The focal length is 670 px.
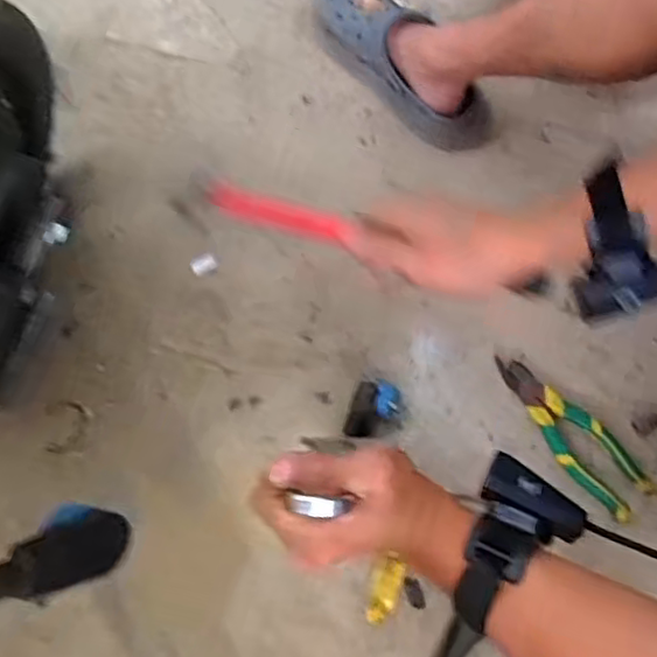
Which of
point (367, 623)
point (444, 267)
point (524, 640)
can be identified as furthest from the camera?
point (367, 623)

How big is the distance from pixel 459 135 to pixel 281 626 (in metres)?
0.539

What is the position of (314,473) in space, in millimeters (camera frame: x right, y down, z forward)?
(-5, 76, 397)

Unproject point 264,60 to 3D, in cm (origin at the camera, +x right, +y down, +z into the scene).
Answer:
(-8.2, -34.5, 83.7)

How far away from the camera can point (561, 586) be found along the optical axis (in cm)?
38.9

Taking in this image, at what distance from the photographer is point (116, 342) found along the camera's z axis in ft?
2.594

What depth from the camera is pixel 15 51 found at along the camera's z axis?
656 mm

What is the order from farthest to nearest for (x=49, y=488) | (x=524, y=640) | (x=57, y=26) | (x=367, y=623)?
(x=57, y=26) → (x=49, y=488) → (x=367, y=623) → (x=524, y=640)

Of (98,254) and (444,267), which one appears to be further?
(98,254)

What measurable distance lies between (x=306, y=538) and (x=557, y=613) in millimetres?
140

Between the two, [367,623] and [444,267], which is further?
[367,623]

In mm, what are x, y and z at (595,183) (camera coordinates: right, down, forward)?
(164, -88, 387)

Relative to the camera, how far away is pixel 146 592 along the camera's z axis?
74.4cm

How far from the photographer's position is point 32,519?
771mm

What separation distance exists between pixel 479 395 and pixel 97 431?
1.323 ft

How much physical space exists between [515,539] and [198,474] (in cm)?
42.2

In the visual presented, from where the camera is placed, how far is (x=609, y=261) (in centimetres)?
40.8

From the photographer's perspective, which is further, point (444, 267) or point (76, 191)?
point (76, 191)

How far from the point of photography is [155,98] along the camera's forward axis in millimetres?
842

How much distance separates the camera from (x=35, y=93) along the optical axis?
2.281 feet

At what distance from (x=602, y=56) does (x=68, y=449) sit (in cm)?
66.1

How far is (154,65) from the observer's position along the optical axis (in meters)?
0.851

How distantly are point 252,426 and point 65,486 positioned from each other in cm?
19.2
